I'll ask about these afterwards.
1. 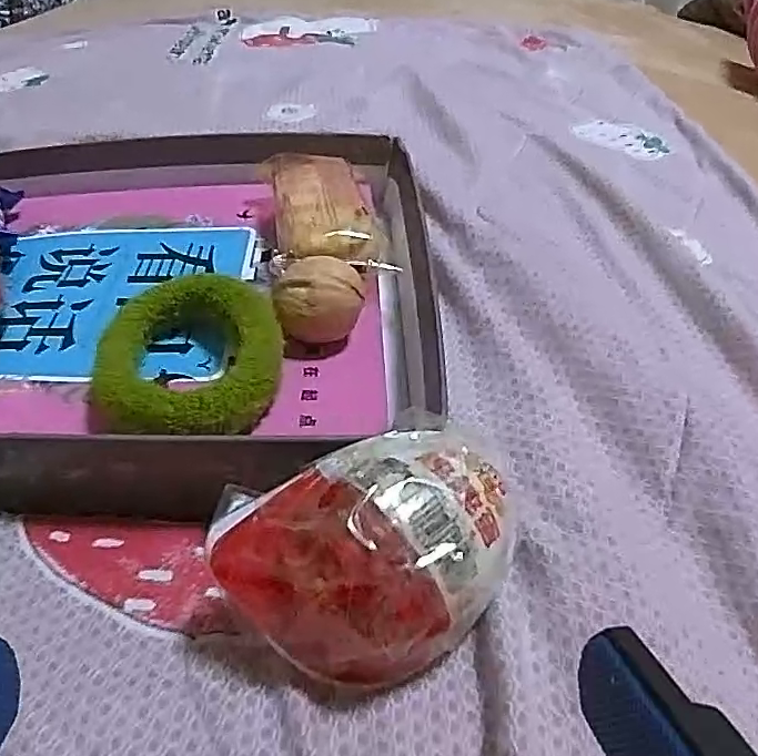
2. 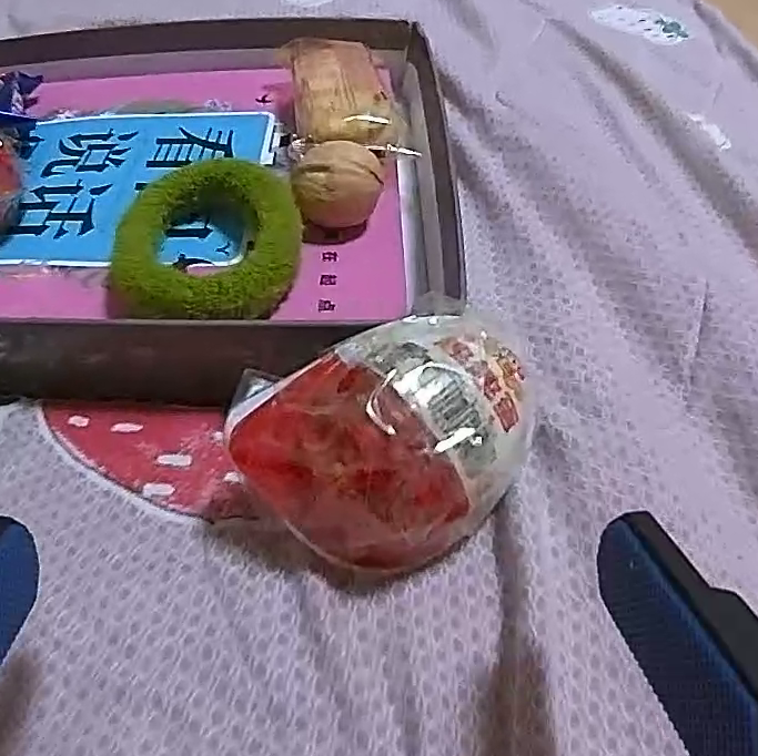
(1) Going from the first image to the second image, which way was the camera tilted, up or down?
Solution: down
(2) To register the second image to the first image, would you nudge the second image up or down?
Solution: down
